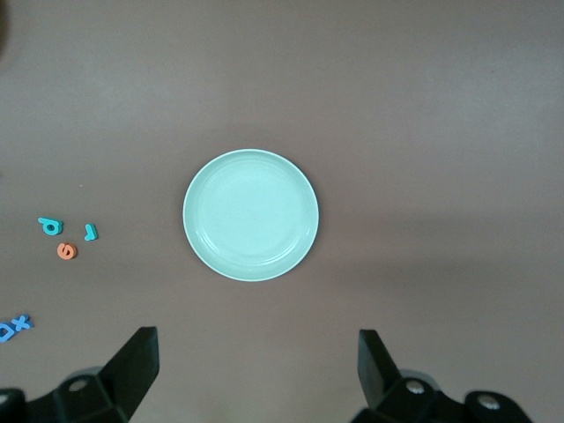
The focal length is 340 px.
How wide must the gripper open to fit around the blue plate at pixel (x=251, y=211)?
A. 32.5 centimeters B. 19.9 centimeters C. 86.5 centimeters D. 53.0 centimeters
B
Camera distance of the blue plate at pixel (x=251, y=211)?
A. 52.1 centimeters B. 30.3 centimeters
A
